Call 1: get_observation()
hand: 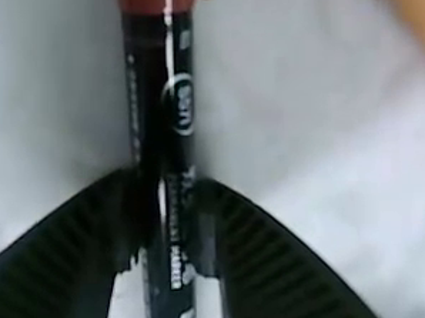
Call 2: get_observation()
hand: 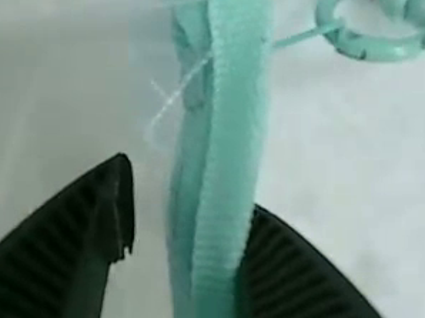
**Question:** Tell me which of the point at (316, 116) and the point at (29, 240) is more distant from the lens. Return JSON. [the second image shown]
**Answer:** {"value": "point at (316, 116)"}

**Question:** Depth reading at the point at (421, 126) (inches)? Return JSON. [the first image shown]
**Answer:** {"value_in": 5.6}

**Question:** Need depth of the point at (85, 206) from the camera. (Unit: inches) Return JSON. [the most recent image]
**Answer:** {"value_in": 4.7}

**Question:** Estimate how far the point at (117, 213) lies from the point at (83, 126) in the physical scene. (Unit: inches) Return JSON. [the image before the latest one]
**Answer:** {"value_in": 0.9}

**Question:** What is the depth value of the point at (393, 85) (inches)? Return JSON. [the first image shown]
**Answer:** {"value_in": 5.4}

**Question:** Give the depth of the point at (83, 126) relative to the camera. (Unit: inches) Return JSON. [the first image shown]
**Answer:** {"value_in": 5.3}

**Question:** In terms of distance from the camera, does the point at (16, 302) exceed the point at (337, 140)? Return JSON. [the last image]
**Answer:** {"value": false}

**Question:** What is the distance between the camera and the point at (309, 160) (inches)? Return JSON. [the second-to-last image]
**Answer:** {"value_in": 5.6}

